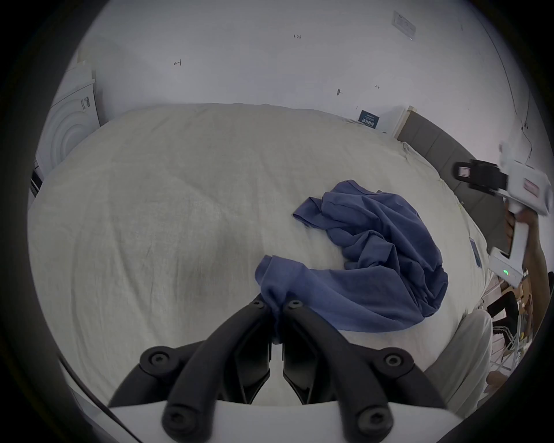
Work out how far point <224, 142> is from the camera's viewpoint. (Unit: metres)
0.373
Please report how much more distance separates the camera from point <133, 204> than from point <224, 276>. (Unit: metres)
0.028
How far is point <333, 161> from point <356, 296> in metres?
0.353
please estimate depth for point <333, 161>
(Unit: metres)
0.410
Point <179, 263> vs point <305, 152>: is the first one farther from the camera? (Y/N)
N
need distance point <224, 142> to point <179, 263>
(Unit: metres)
0.322
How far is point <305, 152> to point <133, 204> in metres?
0.414
